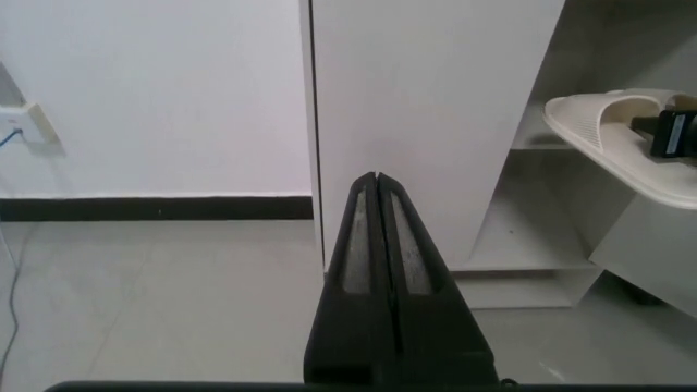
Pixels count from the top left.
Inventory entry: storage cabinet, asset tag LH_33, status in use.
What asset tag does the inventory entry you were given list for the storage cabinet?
The asset tag listed is LH_33.

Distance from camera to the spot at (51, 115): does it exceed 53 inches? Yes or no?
no

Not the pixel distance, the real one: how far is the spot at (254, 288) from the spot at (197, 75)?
approx. 14.9 inches

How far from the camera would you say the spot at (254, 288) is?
approx. 25.8 inches

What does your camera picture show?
It shows a black two-fingered gripper in front of a pale cabinet with open shelves, standing on a light floor by a white wall.

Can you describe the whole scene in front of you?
A black gripper with its two fingers together points towards a pale cabinet that has open shelves on its right side. A cream-coloured object with a ribbed curved part and a black item on it juts in from the right. On the left, a white wall with a dark baseboard meets a light floor, and a cable runs down near a white wall fitting.

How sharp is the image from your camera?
The image is somewhat soft and grainy, though the main shapes are still clear.

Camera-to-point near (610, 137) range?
approx. 13.0 inches

